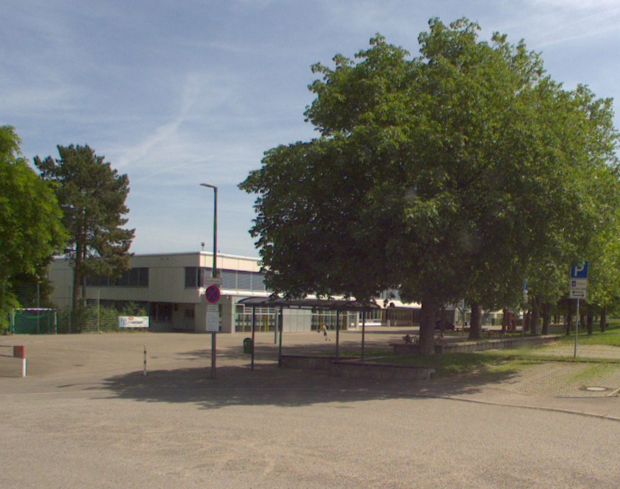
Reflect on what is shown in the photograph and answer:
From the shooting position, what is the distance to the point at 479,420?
9.02 metres

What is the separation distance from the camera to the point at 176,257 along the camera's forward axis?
205 ft

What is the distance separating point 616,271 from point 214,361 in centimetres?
2348

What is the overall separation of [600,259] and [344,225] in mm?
21330

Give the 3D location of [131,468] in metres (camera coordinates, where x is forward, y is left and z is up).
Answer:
(6.85, 2.07, -2.64)

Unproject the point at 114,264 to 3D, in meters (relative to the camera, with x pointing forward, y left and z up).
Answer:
(53.47, 16.47, -2.03)

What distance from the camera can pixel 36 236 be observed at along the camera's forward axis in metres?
19.3

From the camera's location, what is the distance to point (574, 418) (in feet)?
28.6

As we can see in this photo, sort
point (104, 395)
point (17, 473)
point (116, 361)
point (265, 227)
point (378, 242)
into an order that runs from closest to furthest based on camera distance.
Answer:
point (17, 473) → point (378, 242) → point (104, 395) → point (265, 227) → point (116, 361)

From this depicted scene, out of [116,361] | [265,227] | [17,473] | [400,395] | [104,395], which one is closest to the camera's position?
[17,473]

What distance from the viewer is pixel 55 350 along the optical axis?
3115cm

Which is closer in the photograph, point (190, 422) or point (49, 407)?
point (190, 422)

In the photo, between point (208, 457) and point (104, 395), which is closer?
point (208, 457)

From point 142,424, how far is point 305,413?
115 inches

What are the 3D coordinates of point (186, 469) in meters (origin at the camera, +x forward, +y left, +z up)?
(6.72, 1.44, -2.63)

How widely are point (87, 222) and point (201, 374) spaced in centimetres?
3555

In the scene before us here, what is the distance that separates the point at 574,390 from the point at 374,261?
20.0ft

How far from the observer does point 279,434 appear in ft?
29.0

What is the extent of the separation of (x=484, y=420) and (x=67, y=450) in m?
6.37

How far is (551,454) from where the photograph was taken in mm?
6198

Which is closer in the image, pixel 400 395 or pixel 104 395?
pixel 400 395

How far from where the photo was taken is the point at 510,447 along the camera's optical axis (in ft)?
22.2

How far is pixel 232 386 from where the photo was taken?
16.6 metres
